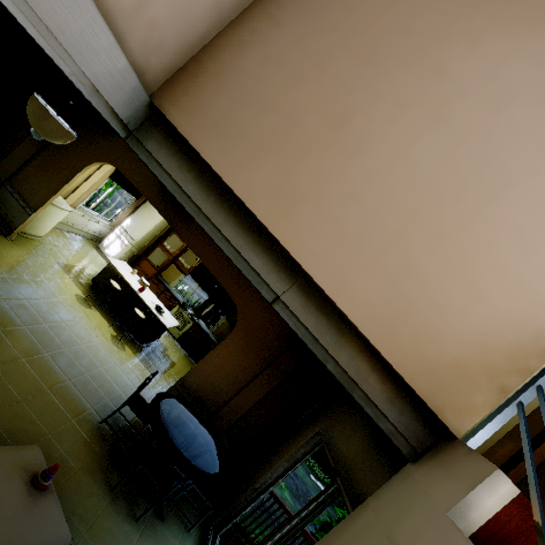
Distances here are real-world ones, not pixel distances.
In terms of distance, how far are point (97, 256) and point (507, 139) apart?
10.5 meters

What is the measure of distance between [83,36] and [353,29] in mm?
1082

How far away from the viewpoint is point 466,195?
1570 mm

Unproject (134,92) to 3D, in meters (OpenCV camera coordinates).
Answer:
(-0.56, -0.72, 1.48)

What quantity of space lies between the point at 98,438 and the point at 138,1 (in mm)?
4827

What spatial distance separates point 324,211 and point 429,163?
47 cm

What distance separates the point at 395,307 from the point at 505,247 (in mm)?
494

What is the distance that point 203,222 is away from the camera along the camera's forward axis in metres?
1.63

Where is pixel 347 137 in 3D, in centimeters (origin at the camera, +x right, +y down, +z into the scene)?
(31, -56, 158)

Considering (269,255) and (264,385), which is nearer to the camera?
(269,255)

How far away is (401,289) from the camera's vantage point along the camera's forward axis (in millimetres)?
1536

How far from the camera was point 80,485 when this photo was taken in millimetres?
3700

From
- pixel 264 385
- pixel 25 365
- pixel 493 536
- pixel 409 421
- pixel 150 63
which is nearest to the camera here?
pixel 493 536

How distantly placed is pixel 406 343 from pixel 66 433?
423 cm

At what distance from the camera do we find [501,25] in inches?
64.0

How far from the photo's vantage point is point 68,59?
1.15 m

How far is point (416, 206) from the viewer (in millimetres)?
1562

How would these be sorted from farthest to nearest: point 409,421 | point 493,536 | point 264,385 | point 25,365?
1. point 264,385
2. point 25,365
3. point 409,421
4. point 493,536

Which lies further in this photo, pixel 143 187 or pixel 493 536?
pixel 143 187

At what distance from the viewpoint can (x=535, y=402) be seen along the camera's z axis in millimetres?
2526

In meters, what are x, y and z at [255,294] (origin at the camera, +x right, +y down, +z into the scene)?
(-0.31, 0.39, 6.41)

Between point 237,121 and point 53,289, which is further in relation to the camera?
point 53,289

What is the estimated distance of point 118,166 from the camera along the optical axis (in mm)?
6548
